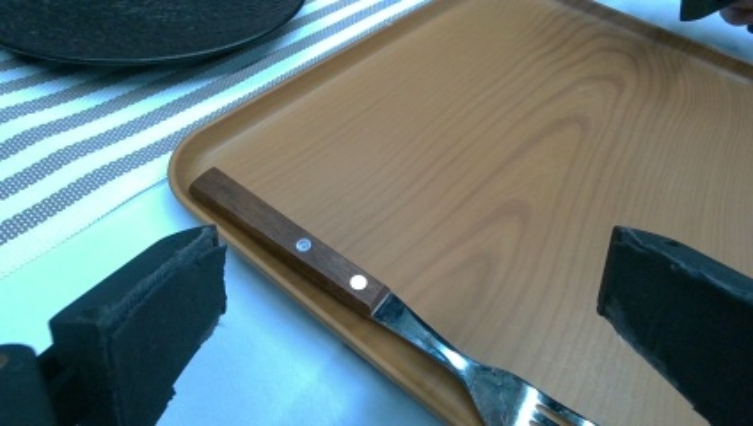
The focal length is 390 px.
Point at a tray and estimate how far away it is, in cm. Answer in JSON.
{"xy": [519, 125], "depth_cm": 23.8}
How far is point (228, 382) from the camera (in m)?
0.13
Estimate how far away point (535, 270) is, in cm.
17.3
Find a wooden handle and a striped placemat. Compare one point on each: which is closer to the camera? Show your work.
Wooden handle: pixel (283, 238), depth ≈ 15.6 cm
Striped placemat: pixel (95, 121), depth ≈ 19.8 cm
Depths: 15.6 < 19.8
Closer to the camera: wooden handle
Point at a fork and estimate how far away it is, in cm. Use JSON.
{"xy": [332, 274], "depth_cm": 14.8}
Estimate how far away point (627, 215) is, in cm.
20.2
